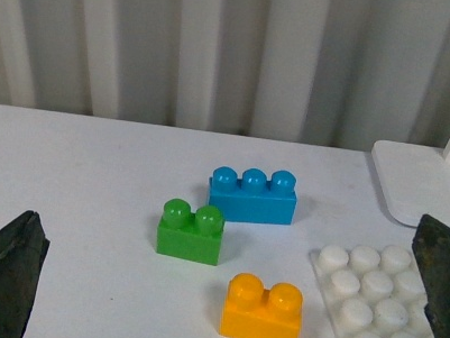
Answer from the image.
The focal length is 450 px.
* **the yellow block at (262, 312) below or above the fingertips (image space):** Below.
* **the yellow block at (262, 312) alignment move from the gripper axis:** Right by 6 cm; down by 23 cm.
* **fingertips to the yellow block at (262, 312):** 29 cm.
